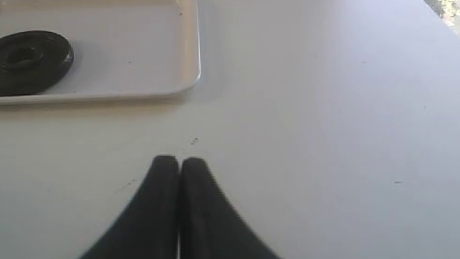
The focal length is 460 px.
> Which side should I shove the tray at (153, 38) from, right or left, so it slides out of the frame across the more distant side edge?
left
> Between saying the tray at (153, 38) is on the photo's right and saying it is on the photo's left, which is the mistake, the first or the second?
the first
